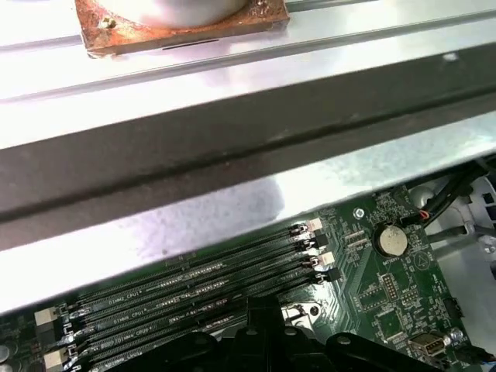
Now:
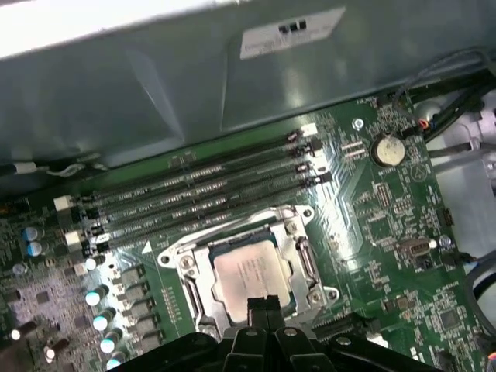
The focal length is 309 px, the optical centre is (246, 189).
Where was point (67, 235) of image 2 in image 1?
[46, 355]
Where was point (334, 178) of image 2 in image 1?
[339, 271]
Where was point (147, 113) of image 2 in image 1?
hidden
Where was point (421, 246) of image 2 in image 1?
[436, 344]
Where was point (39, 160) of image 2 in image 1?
hidden
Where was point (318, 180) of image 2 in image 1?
[324, 275]
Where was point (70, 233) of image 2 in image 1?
[51, 353]
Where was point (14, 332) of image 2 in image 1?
out of view
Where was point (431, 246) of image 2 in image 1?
[445, 343]
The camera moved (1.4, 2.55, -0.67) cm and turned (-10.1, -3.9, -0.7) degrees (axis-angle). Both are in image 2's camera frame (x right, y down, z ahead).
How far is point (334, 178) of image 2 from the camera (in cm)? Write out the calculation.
In image 1: (339, 271)
Lens distortion: small
With the camera's turn undone = (339, 271) rotated by (10.1, 3.9, 0.7) degrees = (359, 217)
Shift in y = 217 − 178 = 39 px
Pixels from centre = 217 − 189 = 28 px
Depth = (focal length × move down − pixels from centre × move ahead) ÷ shift = (309 × 2.55 − 28 × (-0.67)) ÷ 39 = (787.95 − (-18.76)) ÷ 39 = 806.71 ÷ 39 = 20.7 cm
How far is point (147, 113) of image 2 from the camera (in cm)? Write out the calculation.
In image 1: hidden, so can't triangulate
Depth by eye ≈ 12.2 cm
